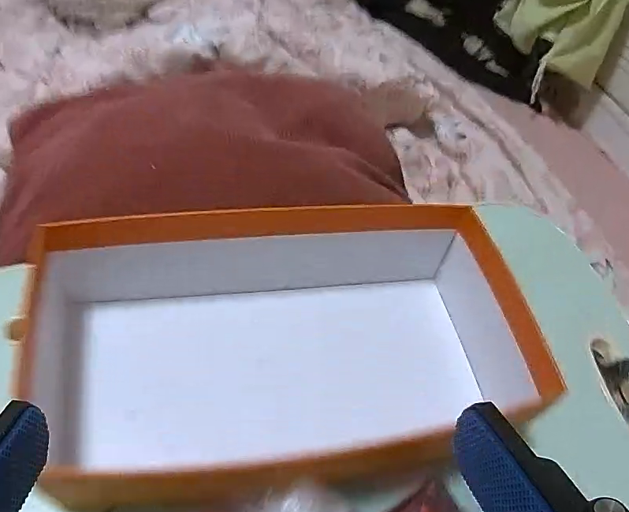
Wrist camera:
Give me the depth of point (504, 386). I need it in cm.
Point (504, 386) sits about 23.8 centimeters away.
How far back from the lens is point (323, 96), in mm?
Roughly 408 millimeters from the viewpoint.
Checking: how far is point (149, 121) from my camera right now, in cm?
Around 33.2 centimeters.
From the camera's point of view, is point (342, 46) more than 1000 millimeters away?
nope
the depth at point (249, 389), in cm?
The camera is 24.0 centimeters from point (249, 389).
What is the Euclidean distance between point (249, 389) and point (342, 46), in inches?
My estimate is 20.8 inches.
